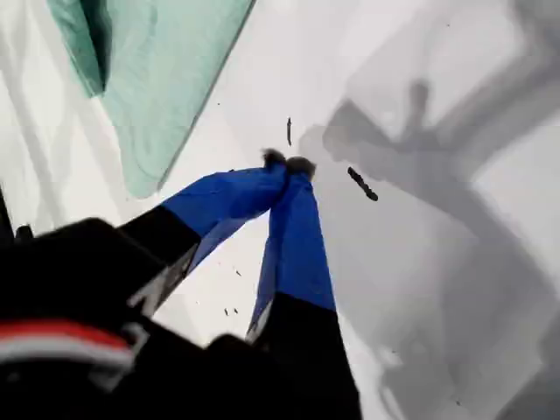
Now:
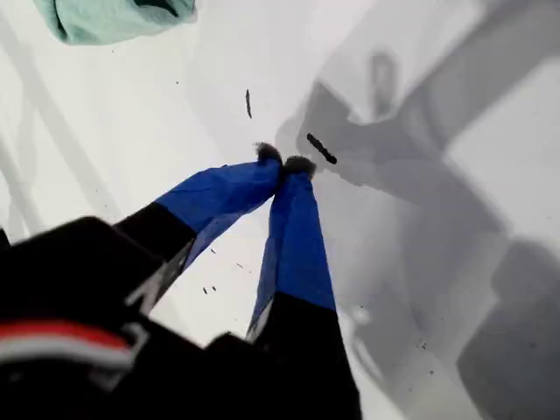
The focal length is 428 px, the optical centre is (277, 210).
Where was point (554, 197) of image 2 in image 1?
out of view
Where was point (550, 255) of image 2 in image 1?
out of view
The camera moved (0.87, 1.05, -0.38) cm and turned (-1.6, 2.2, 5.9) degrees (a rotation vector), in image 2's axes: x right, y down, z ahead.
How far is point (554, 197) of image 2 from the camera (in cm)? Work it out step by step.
Same point in image 1: out of view, so can't triangulate
Estimated depth ≈ 10.8 cm
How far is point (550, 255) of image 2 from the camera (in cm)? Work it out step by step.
Same point in image 1: out of view, so can't triangulate
Estimated depth ≈ 11.3 cm
